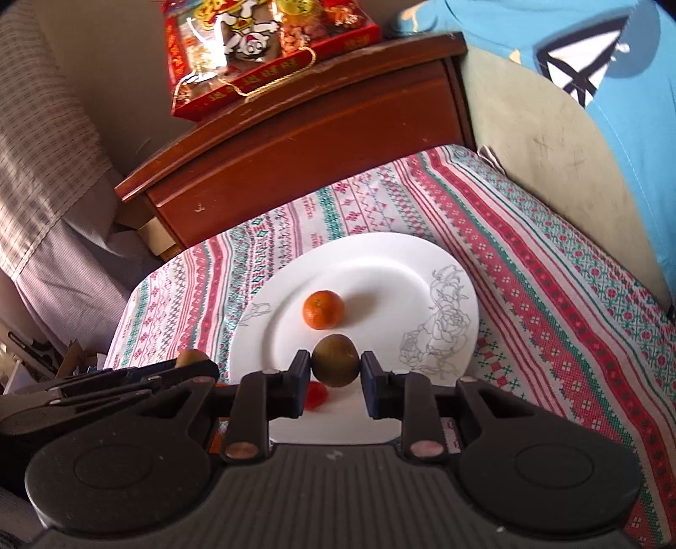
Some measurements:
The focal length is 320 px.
the depth move for the white plate near [412, 309] to reach the brown kiwi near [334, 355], relative to the camera, is closer
toward the brown kiwi, the camera-relative depth direction for the small orange fruit near [325, 307]: closer
